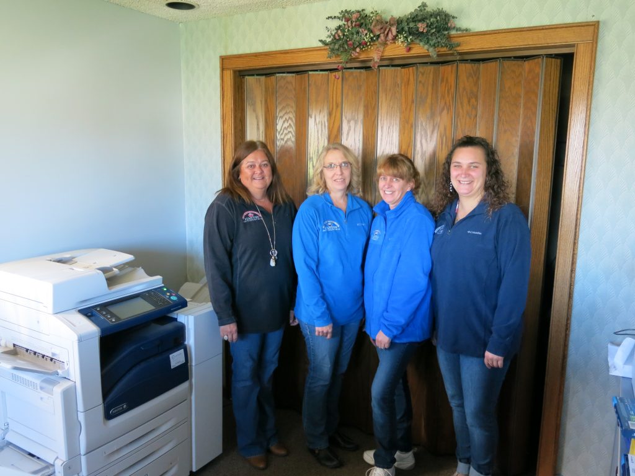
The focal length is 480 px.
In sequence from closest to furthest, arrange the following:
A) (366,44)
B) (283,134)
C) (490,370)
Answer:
1. (490,370)
2. (366,44)
3. (283,134)

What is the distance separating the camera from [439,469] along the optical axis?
7.53 ft

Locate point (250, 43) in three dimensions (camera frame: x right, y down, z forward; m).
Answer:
(-0.35, -1.01, 2.49)

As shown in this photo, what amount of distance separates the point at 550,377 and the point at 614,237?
65 cm

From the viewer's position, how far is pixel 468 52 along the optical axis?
6.70ft

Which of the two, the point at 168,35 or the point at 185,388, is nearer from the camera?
the point at 185,388

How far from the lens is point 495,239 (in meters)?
1.70

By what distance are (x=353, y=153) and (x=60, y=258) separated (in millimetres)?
1341

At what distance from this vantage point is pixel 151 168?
2588 mm

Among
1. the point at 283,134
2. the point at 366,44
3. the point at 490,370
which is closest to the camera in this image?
the point at 490,370

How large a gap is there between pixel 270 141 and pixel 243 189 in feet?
1.97

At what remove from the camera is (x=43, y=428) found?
170 centimetres

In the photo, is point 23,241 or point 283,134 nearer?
point 23,241

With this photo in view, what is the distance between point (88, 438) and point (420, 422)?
1.55 meters

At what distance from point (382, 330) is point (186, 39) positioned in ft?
6.32

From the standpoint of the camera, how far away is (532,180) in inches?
82.4

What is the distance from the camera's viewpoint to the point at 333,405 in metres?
2.34

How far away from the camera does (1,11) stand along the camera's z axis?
1877mm

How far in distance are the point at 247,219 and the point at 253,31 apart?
1.07 meters

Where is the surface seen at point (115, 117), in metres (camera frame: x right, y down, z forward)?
(-1.00, -0.59, 2.35)

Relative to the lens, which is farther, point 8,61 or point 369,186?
point 369,186

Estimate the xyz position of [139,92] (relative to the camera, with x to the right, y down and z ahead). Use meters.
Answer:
(-0.92, -0.75, 2.47)

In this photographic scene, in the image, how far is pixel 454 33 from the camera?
2.04 metres
